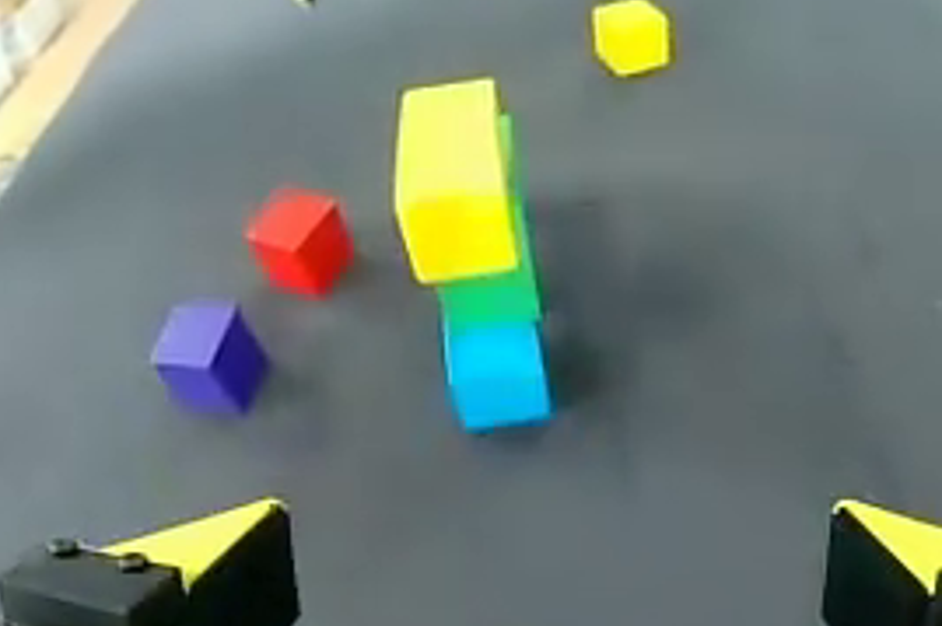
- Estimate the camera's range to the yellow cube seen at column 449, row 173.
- It's roughly 20.1 cm from the lens.
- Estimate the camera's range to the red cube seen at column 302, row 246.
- It's roughly 28.0 cm from the lens.
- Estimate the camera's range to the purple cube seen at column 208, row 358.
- It's roughly 23.7 cm from the lens.
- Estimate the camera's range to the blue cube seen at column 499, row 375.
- It's roughly 23.1 cm from the lens.
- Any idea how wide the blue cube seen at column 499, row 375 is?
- Around 3.0 cm, I'd say.
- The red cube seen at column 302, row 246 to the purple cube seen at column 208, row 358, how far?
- Best guess: 6.3 cm.
